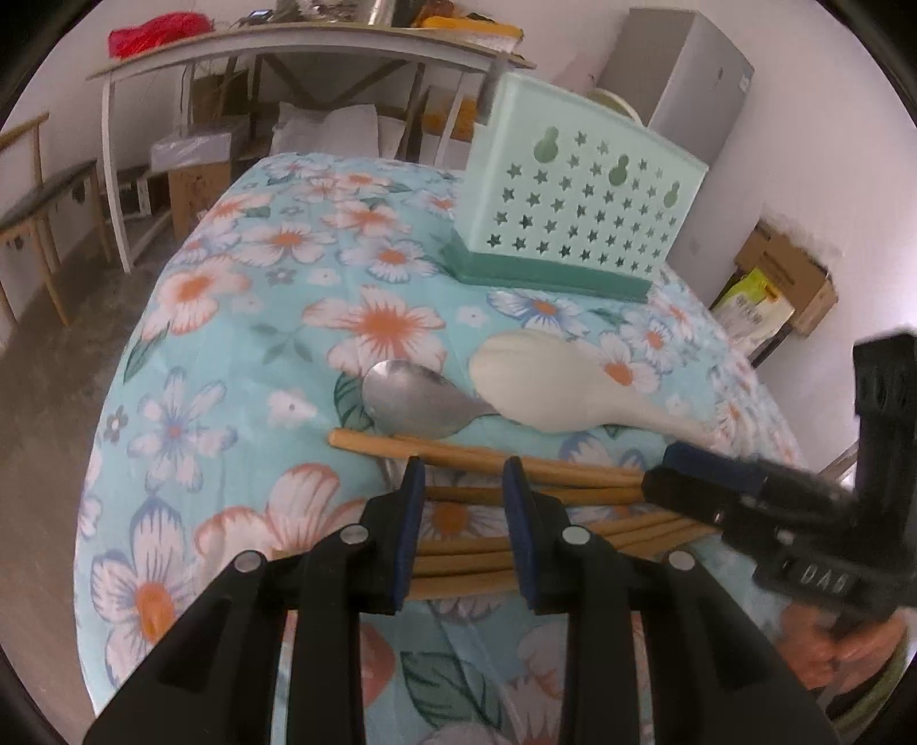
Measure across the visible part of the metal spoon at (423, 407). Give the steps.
True size ≈ 4.6 cm
Edge pixels: (363, 382), (466, 426)
Size in the image = √((466 - 363)² + (426 - 382)²) = 112 px
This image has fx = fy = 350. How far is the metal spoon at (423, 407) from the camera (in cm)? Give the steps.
Depth = focal length · true size / size in the image = 350 · 4.6 / 112 = 14.4 cm
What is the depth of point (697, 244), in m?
1.667
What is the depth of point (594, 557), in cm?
6.8
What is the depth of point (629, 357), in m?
0.203
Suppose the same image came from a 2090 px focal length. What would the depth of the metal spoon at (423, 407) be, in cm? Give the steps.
Depth = focal length · true size / size in the image = 2090 · 4.6 / 112 = 85.8 cm
